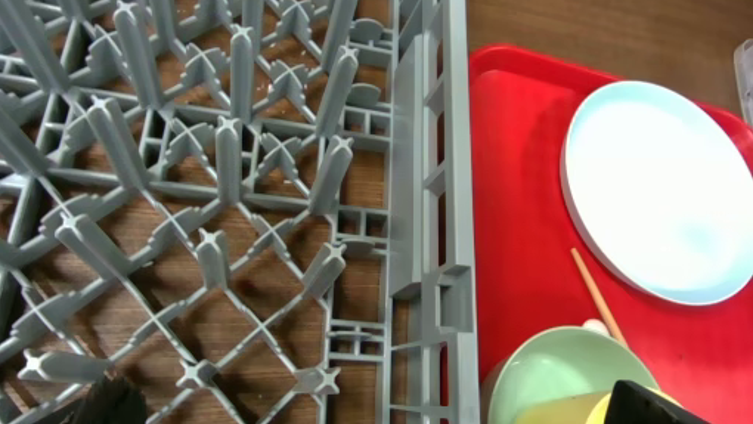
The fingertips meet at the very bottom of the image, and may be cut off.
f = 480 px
How far must the end effector move forward until its tips are level with the red tray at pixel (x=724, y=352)?
(1) 4.2 inches
(2) 8.4 inches
(2)
how much do we shift the wrist sideways to center the fingers on the red tray
(1) 10.4 inches to the right
(2) 10.4 inches to the left
(1)
